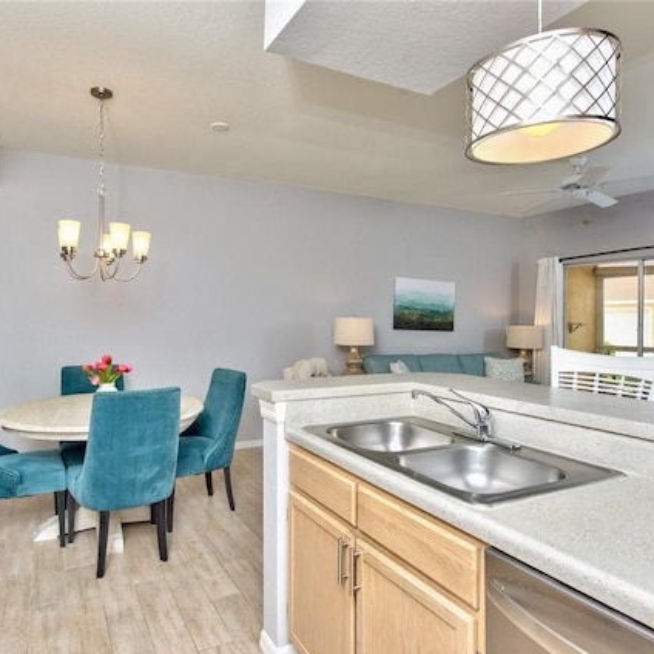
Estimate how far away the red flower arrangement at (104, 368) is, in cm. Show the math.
Opposite edges: (92, 384), (130, 365)
Actual size ≈ 27.1 cm
Size in pixels = √((130 − 92)² + (384 − 365)²) = 42 px
Focal length ≈ 480 px
Distance from the camera = focal length × actual size / size in pixels = 480 × 27.1 / 42 = 309.7 cm
